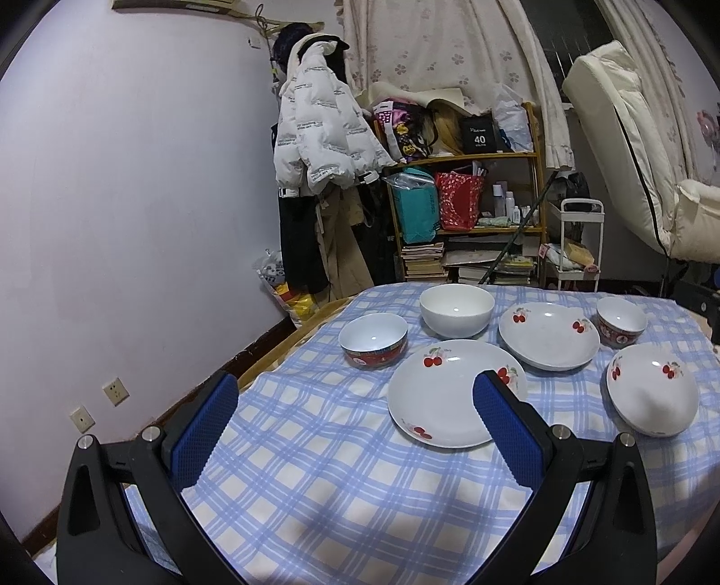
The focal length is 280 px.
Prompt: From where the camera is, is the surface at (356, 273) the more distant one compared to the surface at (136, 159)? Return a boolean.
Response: True

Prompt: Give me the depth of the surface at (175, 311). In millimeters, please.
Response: 970

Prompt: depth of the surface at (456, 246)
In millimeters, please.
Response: 1227

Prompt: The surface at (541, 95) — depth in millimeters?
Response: 691

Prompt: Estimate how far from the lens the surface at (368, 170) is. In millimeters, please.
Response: 1034

